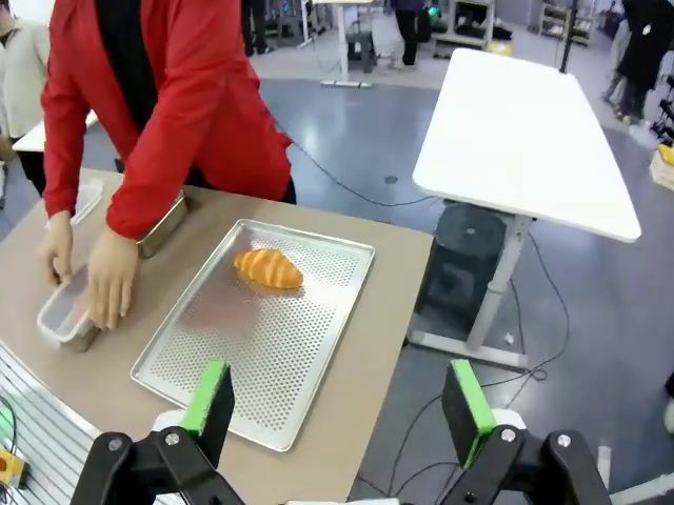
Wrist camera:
Estimate the distance from the camera to the perforated tray at (253, 357).
Answer:
59.0 cm
Depth of the croissant at (268, 268) from the viewer?
Answer:
66.1 cm
Please tell me the depth of point (375, 318) as seen from the camera.
Answer:
62.8 cm
In terms of distance from the camera, does point (639, 122) exceed point (135, 317)? Write 1 for yes and 0 for no.
Answer:
1
From where this photo was taken, how far away is point (408, 113)?
Answer:
288.3 cm
does point (356, 197) sit further than 500 cm away from the lens
Write 1 for yes and 0 for no.
Answer:
0
distance the croissant at (268, 268) and the perforated tray at (253, 357)
Answer:
15.8 cm
